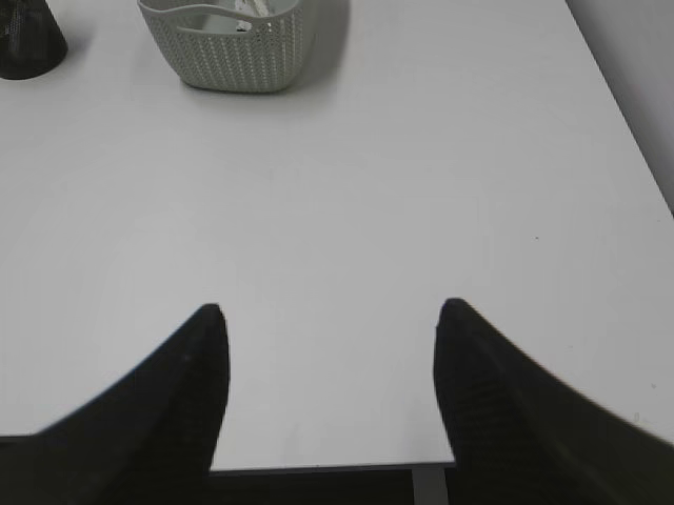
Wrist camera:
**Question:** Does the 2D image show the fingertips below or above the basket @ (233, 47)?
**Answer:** Below.

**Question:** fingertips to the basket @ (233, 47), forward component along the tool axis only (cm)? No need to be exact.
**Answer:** About 37 centimeters.

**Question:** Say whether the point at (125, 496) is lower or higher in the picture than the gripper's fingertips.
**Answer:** Lower.

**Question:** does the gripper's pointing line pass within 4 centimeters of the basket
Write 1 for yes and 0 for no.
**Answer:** 0

